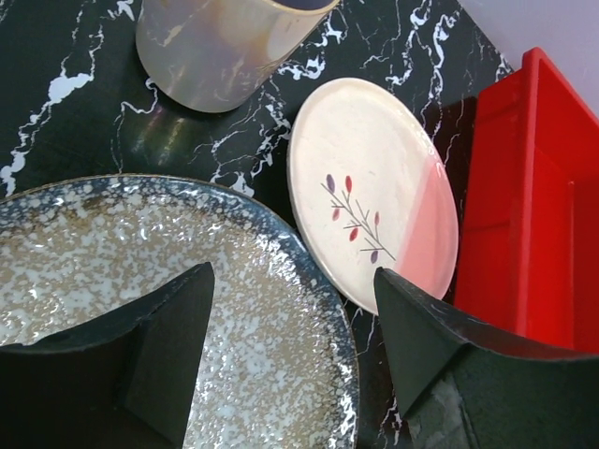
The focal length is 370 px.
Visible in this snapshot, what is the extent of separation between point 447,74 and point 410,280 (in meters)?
0.275

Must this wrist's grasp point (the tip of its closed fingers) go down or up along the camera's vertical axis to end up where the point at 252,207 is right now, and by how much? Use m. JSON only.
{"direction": "up", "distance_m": 0.033}

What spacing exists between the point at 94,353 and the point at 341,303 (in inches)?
8.61

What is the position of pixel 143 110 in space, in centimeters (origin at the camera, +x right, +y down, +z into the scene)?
(-10.2, -7.6, 23.5)

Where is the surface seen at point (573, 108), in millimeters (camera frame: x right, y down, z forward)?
(343, -151, 454)

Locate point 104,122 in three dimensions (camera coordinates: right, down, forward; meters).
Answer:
(-0.120, -0.065, 0.221)

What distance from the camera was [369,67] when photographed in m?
0.361

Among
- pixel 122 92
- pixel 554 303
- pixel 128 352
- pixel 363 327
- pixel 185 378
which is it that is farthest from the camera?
pixel 554 303

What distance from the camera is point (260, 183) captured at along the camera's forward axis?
0.274 metres

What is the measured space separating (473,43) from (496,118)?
0.145m

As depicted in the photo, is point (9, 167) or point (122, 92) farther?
point (122, 92)

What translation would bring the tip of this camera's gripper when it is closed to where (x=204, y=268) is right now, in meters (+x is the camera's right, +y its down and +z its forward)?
(-0.034, -0.004, -0.012)

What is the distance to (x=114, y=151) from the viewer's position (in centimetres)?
22.2

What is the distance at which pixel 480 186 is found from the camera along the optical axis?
1.287ft

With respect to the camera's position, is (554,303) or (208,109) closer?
(208,109)

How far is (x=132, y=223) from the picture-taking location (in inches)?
8.29

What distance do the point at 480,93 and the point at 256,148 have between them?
1.083 feet

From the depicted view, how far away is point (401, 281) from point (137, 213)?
0.522 ft

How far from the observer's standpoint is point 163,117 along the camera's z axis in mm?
241

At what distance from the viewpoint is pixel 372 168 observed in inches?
12.35

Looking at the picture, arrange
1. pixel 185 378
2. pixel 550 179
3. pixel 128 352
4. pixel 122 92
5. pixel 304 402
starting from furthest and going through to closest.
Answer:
pixel 550 179
pixel 304 402
pixel 122 92
pixel 185 378
pixel 128 352

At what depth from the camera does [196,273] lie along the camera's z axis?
12.6 cm

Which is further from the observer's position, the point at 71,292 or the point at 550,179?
the point at 550,179

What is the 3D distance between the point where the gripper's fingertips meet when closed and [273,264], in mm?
109

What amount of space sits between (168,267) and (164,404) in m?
0.133

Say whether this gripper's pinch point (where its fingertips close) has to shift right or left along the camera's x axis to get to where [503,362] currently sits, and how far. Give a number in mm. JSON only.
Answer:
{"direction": "right", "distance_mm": 34}

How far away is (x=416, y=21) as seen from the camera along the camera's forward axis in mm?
419
